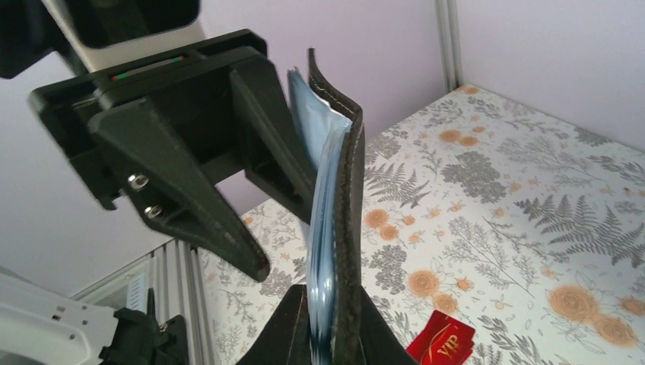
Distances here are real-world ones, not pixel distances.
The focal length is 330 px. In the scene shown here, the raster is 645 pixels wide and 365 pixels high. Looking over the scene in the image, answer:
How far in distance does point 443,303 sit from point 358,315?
41.5 centimetres

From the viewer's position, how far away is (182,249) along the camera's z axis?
692mm

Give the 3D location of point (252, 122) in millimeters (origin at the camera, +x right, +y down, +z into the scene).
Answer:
(-30, -27, 140)

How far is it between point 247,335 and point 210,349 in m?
0.066

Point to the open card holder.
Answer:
(348, 198)

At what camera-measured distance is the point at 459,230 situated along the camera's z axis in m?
0.499

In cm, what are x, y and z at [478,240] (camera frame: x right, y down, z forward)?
(22.7, 8.1, 47.6)

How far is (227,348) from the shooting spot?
1.627ft

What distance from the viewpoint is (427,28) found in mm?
691

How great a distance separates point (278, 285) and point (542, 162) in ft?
1.584

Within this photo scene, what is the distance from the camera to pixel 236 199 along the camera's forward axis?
2.335 ft

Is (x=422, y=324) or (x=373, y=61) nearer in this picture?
(x=422, y=324)

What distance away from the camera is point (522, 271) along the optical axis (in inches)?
16.71

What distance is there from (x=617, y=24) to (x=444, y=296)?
428mm

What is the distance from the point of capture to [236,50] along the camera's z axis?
0.150 meters

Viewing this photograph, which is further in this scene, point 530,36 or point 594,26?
point 530,36

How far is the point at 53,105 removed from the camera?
120mm

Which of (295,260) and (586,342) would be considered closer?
(586,342)
